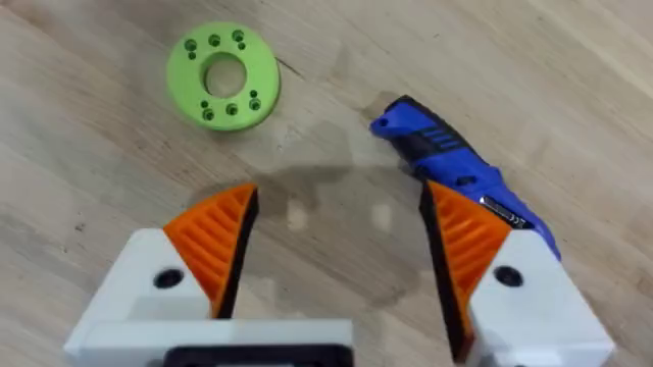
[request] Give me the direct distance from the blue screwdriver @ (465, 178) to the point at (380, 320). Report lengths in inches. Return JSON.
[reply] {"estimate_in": 5.9}
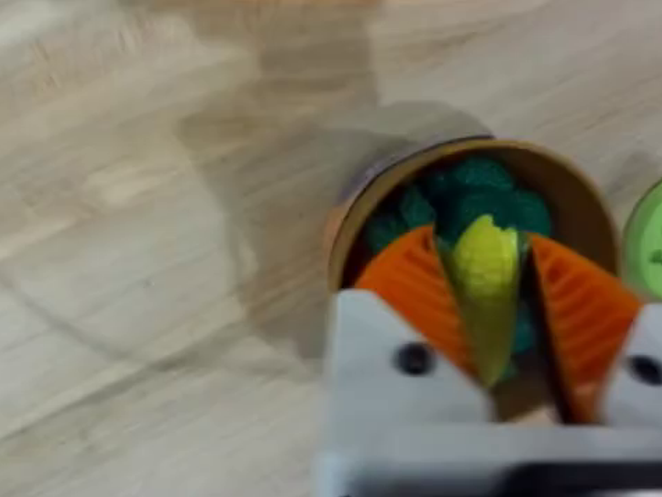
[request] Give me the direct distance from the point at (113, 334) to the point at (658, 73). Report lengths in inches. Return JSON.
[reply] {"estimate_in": 14.4}
